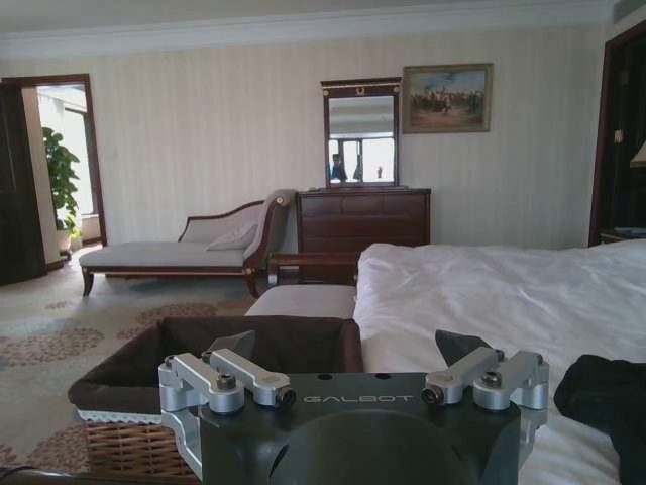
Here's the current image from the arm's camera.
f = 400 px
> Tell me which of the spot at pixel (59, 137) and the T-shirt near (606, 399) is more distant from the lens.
That would be the spot at pixel (59, 137).
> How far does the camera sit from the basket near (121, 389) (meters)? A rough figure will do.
0.55m.
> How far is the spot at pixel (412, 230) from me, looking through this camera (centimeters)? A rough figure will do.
It's 333cm away.
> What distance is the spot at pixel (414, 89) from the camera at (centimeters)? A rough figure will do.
That's 358cm.
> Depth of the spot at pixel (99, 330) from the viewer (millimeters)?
Somewhere near 2552mm.
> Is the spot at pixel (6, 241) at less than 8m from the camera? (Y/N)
Y
